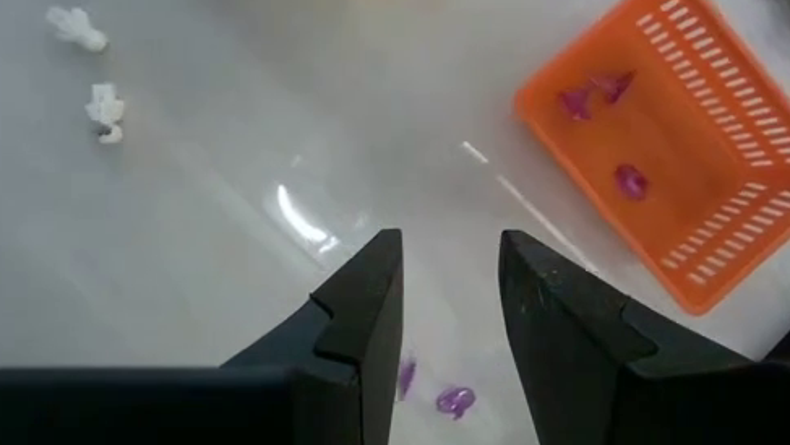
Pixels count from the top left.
Along the gripper's pointing direction, would the orange basket near (774, 213) lie beyond a 7 cm advance? Return a boolean.
Answer: true
By how much, and which way, is the orange basket near (774, 213) off to the side of the gripper? Answer in a sentence.
Answer: In the left-right direction, the orange basket near (774, 213) is displaced from the claw by 19.0 cm right.
